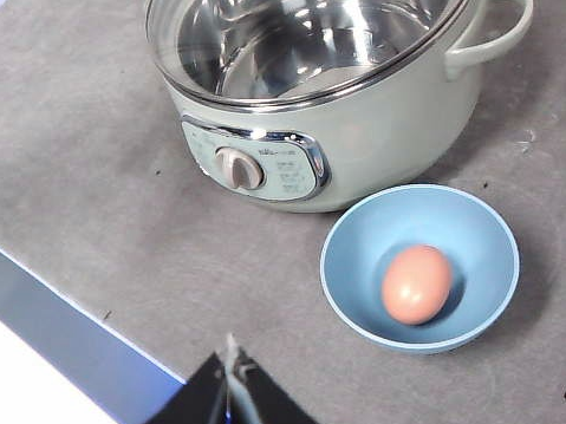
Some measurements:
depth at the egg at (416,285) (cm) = 35
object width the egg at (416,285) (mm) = 42
